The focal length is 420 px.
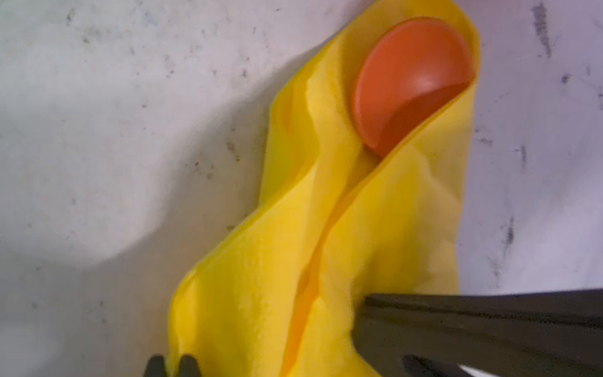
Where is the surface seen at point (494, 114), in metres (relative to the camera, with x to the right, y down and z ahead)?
(0.083, -0.033, 0.226)

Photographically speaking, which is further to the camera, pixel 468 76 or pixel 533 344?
pixel 468 76

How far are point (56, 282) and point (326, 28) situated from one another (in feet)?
0.386

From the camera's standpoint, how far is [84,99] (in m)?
0.095

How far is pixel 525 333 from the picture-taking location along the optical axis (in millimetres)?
129

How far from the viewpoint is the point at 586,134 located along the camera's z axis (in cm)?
29.0

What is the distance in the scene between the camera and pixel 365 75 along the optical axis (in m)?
0.148

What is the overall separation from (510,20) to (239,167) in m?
0.176

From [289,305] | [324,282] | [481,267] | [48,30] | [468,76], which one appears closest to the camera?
[48,30]

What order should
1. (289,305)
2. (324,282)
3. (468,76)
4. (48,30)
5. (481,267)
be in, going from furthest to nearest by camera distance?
(481,267)
(468,76)
(324,282)
(289,305)
(48,30)

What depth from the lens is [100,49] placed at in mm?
97

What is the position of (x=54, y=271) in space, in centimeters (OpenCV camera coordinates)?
(-5.9, 1.9, 9.1)

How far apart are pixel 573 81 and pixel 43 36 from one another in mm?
284

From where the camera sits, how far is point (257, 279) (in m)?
0.105

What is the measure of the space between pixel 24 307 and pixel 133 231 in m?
0.031

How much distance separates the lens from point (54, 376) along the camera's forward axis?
92 mm

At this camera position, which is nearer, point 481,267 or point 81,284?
point 81,284

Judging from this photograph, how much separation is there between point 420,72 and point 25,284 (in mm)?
136

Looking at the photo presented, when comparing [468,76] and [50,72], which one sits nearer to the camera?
[50,72]

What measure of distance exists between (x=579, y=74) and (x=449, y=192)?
163 millimetres

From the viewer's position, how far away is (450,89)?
0.164 meters

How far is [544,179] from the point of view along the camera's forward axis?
0.840 feet

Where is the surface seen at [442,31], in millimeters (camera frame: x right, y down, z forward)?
(44, -50, 157)
